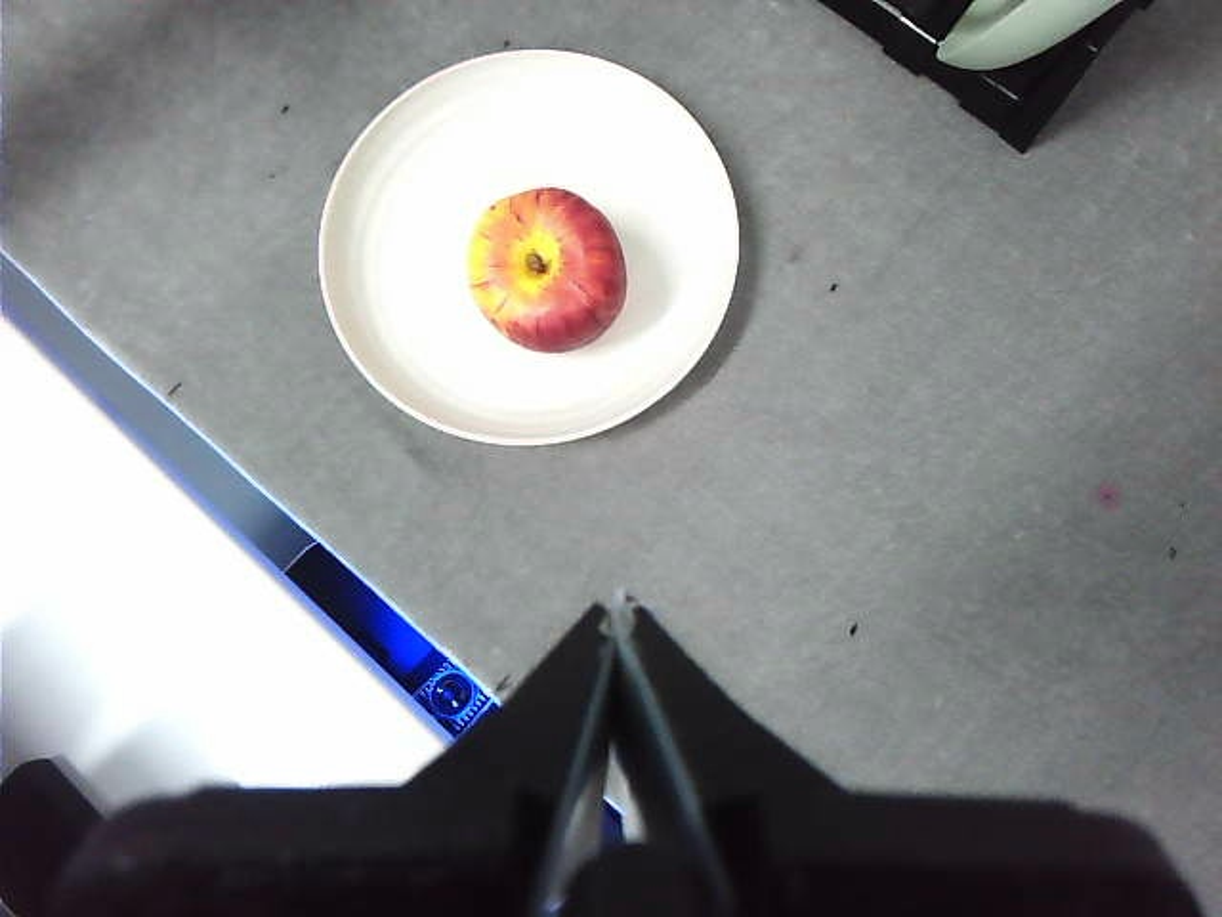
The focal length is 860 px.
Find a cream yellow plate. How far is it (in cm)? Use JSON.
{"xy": [411, 308], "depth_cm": 42.3}
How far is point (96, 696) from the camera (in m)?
0.39
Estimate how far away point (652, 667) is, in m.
0.11
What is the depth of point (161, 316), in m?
0.43
